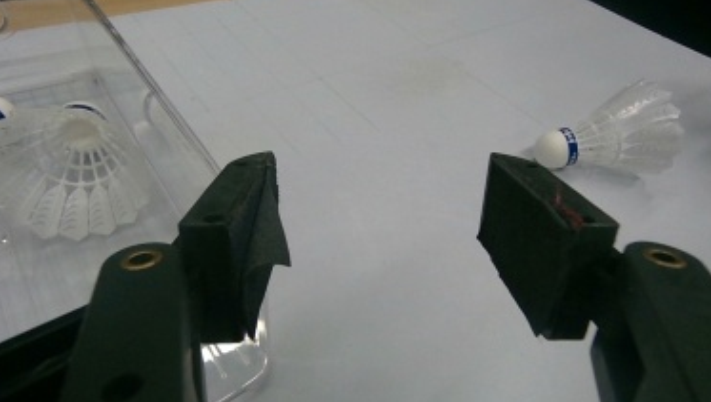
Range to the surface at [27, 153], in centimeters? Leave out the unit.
20.5
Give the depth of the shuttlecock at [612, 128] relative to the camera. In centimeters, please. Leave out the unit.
26.3
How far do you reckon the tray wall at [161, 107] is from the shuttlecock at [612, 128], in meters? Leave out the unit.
0.262
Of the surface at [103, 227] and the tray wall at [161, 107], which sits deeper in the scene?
surface at [103, 227]
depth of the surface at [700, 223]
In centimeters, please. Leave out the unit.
26.8
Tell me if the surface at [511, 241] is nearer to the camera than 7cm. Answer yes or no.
no
